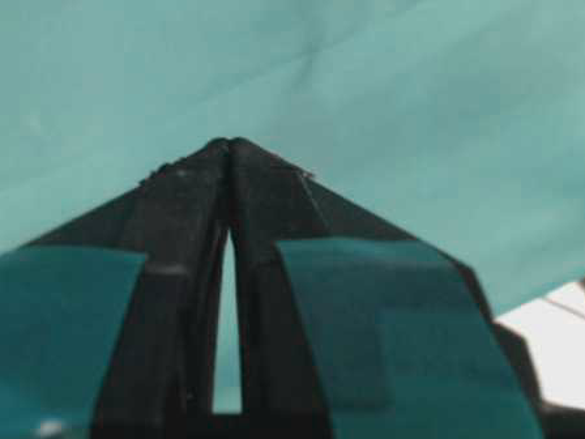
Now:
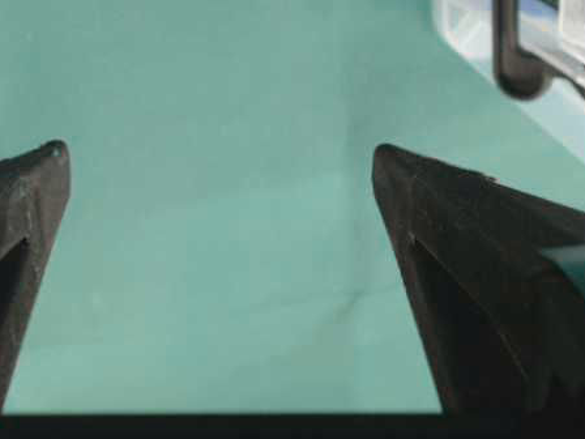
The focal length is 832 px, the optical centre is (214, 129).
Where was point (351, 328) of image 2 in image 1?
[314, 93]
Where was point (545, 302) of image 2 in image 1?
on the gripper
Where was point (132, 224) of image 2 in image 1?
[46, 29]
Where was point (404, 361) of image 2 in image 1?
[378, 117]
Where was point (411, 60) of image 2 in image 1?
out of view
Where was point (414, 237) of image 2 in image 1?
on the gripper
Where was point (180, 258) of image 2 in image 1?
[110, 56]
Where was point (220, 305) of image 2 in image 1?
[167, 99]
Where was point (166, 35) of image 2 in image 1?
out of view
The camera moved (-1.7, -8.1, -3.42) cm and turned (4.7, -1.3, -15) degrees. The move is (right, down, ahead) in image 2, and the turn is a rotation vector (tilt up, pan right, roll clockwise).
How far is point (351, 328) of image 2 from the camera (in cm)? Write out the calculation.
Match in image 1: (314, 93)
Lens distortion: small
With the camera's turn undone = (314, 93) rotated by (-4.7, 1.3, 15) degrees = (330, 190)
Shift in y = 190 − 328 = -138 px
Pixels from centre = 190 − 129 = 61 px
Depth = (focal length × move down − pixels from centre × move ahead) ÷ shift = (832 × (-8.1) − 61 × (-3.42)) ÷ (-138) = (-6739.2 − (-208.62)) ÷ (-138) = -6530.58 ÷ (-138) = 47.3 cm
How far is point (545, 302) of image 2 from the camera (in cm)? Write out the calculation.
Match in image 1: it moves with the camera, so can't triangulate
Estimated depth ≈ 9.4 cm
